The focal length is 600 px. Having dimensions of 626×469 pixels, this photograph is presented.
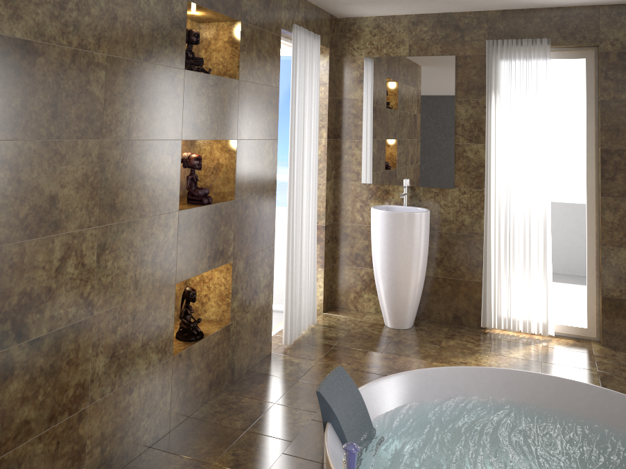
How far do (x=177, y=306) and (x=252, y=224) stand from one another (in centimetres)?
65

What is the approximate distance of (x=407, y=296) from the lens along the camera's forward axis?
15.7 feet

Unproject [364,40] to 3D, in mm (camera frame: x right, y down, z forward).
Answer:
(448, -1641, 4950)

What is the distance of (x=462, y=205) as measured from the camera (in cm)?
488

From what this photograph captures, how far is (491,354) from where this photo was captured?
4.45 m

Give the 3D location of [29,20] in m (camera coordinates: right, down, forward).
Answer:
(-1.01, -0.74, 2.00)

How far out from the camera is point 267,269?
4.12 m

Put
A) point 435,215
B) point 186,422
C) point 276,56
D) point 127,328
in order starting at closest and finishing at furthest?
1. point 127,328
2. point 186,422
3. point 276,56
4. point 435,215

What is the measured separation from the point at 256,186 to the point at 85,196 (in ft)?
5.06

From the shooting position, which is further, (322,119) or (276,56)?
(322,119)

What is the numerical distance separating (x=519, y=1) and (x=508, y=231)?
1.76 meters

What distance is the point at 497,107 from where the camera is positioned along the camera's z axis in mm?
4653

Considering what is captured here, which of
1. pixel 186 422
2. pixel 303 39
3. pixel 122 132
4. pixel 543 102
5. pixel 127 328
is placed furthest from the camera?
pixel 543 102

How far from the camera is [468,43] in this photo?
4.65 m

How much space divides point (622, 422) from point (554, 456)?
55cm

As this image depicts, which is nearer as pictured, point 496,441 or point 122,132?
point 122,132

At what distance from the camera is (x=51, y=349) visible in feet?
7.80

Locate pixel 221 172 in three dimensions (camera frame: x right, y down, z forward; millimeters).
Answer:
(-548, -363, 3596)

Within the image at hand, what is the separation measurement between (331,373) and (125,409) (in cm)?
95

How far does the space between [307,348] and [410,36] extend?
257 cm

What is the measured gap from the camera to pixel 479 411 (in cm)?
338

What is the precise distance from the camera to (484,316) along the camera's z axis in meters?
4.90

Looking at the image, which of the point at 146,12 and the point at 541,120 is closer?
the point at 146,12
